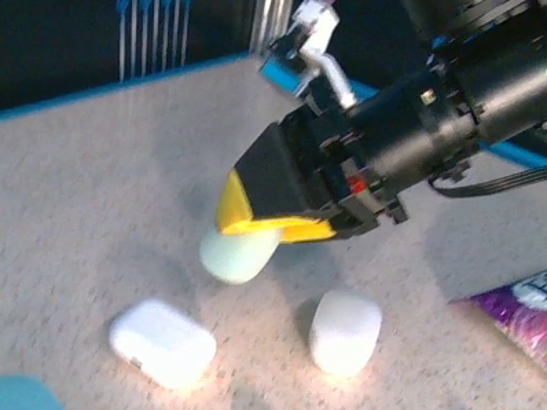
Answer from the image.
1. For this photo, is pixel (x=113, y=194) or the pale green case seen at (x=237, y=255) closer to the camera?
It's the pale green case seen at (x=237, y=255).
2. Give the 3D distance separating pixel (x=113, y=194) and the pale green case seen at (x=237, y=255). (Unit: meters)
~0.163 meters
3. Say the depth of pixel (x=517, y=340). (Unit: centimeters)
36.7 centimeters or so.
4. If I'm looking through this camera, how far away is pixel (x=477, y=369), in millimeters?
Somewhere near 354 millimeters.
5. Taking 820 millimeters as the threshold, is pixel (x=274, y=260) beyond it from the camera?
No
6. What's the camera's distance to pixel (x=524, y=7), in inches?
10.9 inches, roughly.
